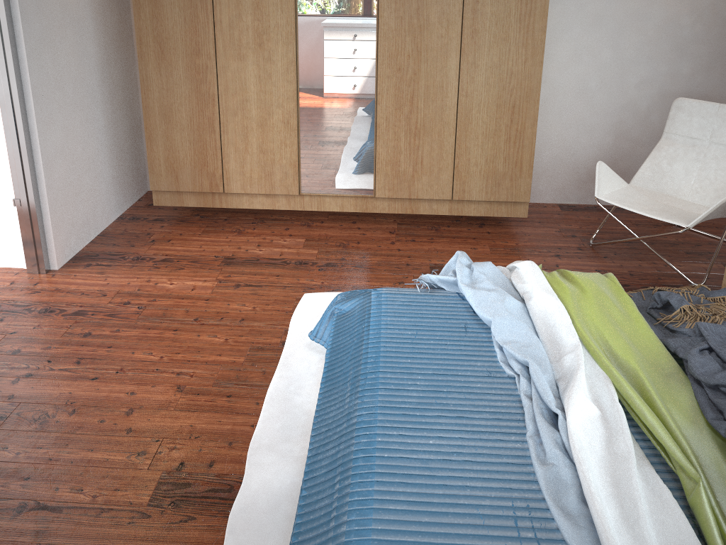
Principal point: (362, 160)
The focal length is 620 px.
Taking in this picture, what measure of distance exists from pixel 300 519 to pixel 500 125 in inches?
92.7

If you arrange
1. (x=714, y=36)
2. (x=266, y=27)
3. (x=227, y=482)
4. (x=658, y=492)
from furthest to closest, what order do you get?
(x=714, y=36) → (x=266, y=27) → (x=227, y=482) → (x=658, y=492)

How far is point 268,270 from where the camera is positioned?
317cm

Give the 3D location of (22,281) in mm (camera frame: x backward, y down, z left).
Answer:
(-3027, 593, 1667)

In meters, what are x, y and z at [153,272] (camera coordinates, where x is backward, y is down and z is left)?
(-3.13, 0.57, 1.06)

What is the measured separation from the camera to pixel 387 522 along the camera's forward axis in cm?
138

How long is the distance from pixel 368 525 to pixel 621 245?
259 centimetres

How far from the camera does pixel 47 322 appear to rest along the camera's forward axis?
8.79ft

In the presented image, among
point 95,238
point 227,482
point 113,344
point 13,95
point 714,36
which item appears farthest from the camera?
point 714,36

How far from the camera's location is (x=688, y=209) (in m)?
3.31

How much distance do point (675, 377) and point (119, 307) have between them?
7.38ft

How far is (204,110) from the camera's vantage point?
3.46 m

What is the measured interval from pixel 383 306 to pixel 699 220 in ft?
5.47

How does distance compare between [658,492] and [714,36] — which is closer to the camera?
[658,492]

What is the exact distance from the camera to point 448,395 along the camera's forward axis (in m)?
1.79

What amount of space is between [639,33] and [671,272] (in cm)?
148

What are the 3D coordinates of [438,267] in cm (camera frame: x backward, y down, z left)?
(-321, 56, -39)

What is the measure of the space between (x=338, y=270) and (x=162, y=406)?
3.92ft

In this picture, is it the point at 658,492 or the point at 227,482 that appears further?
the point at 227,482

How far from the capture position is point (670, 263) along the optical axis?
3.10m

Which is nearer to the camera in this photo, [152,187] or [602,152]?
[152,187]

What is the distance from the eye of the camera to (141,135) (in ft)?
13.5

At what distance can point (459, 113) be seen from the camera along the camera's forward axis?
338cm
